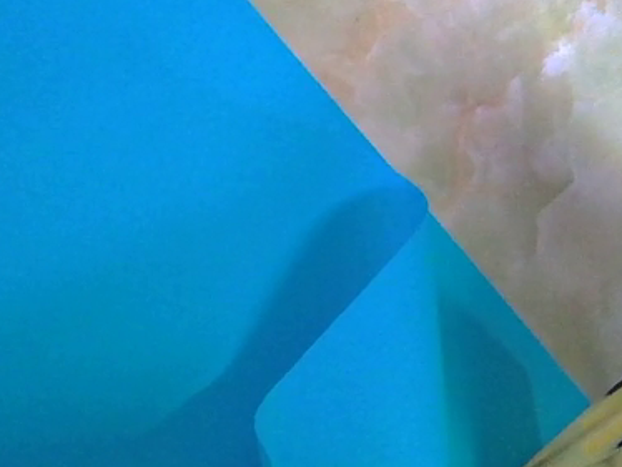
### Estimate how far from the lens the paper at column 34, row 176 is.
0.103m

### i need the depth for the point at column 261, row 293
0.117m

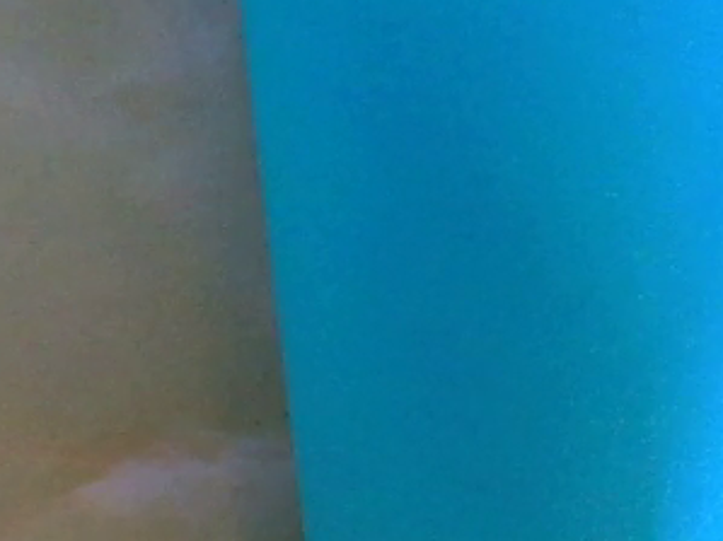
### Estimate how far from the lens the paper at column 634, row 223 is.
0.079m

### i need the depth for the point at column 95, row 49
0.067m

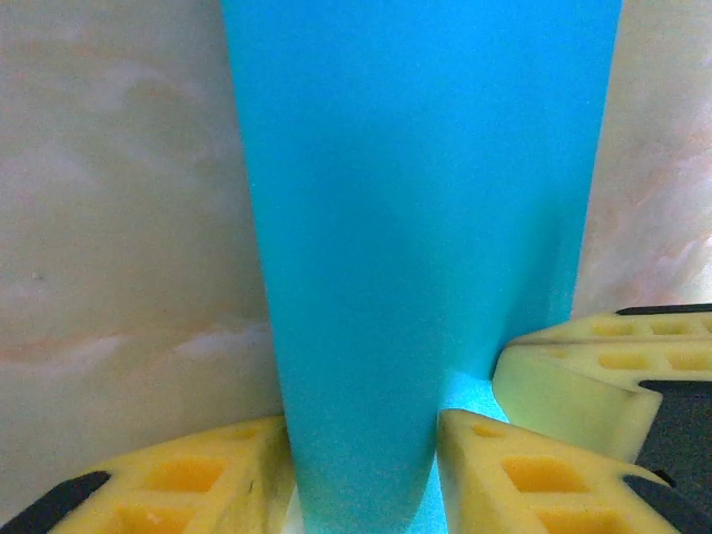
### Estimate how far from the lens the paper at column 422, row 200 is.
0.084m

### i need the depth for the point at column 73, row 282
0.063m

